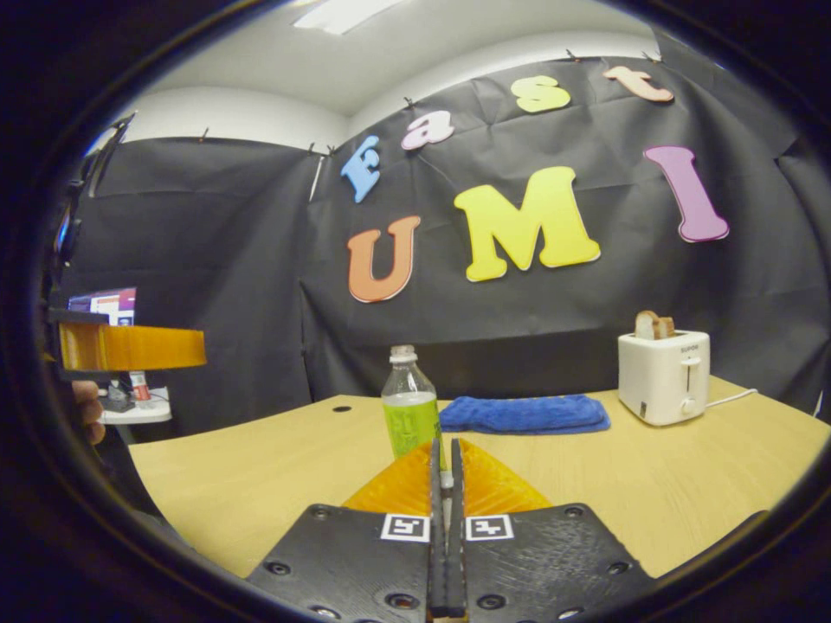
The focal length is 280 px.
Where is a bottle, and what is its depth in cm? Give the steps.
Pixel: (409, 396)
Endpoints: (384, 410), (437, 403)
Size in the image = sqrt((437 - 384)^2 + (410 - 403)^2) = 53 px
Real size: about 5.7 cm
Distance = focal length * real size / size in the image = 280 * 5.7 / 53 = 30.1 cm
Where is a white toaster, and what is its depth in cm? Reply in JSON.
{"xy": [663, 364], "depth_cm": 32.4}
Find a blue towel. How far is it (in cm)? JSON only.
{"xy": [563, 414], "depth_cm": 46.9}
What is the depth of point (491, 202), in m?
0.71
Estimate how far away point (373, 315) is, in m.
0.88
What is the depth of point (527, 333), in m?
0.64
